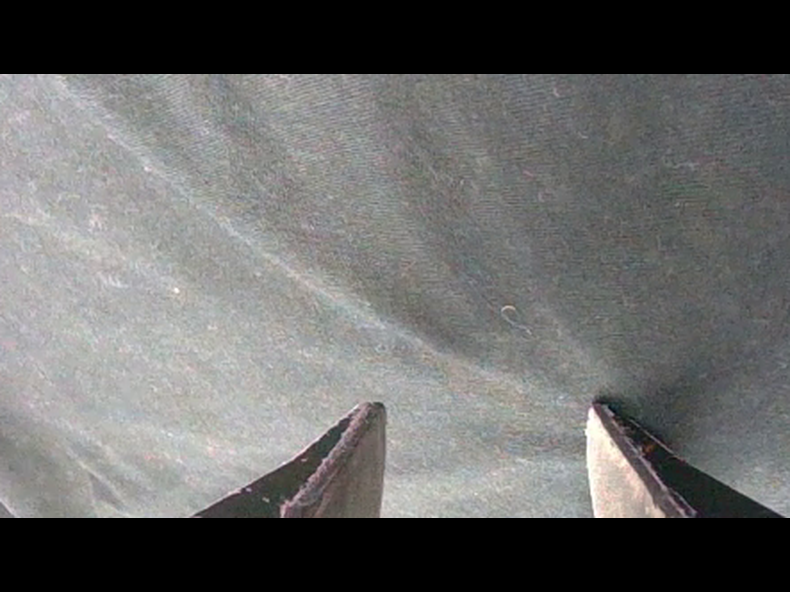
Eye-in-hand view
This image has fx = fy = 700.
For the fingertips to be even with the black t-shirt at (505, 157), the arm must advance 0.5 in.
